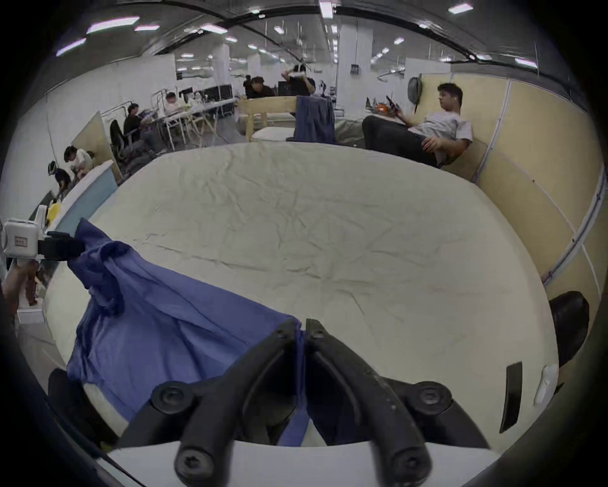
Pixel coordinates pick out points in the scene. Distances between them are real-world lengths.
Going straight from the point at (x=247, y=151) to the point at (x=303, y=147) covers 0.254 m.
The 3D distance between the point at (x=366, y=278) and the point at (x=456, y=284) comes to 0.217 m.
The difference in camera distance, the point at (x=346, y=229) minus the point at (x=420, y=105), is -1.351 m.
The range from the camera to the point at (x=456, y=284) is 0.288 m.
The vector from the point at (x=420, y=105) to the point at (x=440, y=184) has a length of 2.383 m.
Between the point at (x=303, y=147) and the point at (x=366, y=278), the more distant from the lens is the point at (x=303, y=147).
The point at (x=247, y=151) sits 0.722 m from the camera.
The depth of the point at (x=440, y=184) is 0.598 m.
